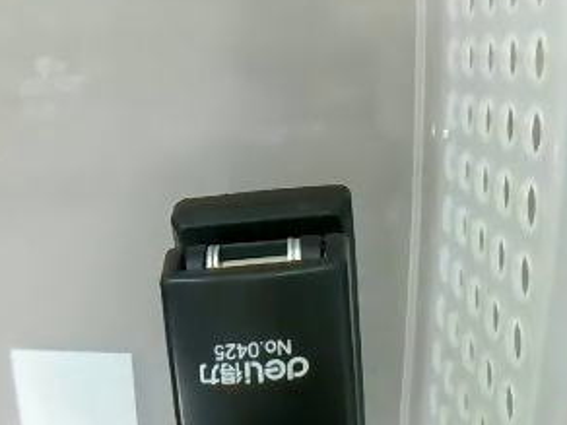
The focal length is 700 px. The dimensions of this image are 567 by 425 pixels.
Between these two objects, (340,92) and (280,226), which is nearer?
(280,226)

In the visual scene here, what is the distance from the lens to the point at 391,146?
0.172m

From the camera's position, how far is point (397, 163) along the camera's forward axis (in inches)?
6.81

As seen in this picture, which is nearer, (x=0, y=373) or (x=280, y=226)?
(x=280, y=226)

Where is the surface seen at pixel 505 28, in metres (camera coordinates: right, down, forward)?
(0.040, -0.034, 0.122)

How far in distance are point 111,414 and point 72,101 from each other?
87 millimetres

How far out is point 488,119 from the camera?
0.436 feet

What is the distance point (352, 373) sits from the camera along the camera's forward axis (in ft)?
0.338

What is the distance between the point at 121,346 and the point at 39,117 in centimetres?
6.5

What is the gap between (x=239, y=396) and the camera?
101 millimetres

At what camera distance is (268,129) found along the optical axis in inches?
6.76

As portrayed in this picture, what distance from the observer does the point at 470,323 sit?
144 millimetres

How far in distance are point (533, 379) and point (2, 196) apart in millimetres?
136

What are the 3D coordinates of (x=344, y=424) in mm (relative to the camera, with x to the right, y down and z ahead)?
(9, 31, 102)

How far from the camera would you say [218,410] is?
101 mm

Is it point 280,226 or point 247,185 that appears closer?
point 280,226

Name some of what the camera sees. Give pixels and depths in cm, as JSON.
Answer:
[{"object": "lattice wall", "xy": [517, 111], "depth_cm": 11.8}]

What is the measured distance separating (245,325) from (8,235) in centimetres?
10.3
